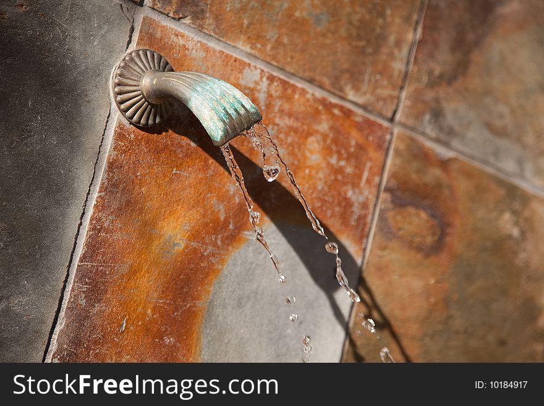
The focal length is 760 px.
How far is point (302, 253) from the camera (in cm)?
78.8
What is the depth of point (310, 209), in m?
0.77
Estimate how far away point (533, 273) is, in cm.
92.8
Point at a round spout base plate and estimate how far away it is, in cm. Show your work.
Location: (133, 88)
Edges: (136, 49), (140, 126)
Apparent size = √((140 − 136)² + (126 − 49)²) = 77 px
Physical size ≈ 6.9 cm
Distance from the camera = focal length × physical size / apparent size = 760 × 6.9 / 77 = 68.1 cm
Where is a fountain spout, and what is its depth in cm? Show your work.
Location: (190, 88)
Edges: (113, 76), (261, 119)
Apparent size = √((261 − 113)² + (119 − 76)²) = 154 px
Physical size ≈ 13.2 cm
Distance from the camera = focal length × physical size / apparent size = 760 × 13.2 / 154 = 65.1 cm
